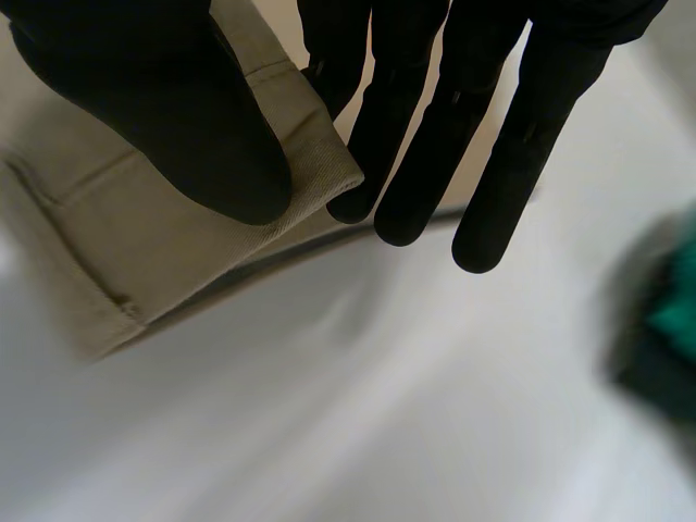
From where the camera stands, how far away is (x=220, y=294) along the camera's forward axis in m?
0.229

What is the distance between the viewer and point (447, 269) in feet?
0.964

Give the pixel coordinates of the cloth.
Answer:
(121, 250)
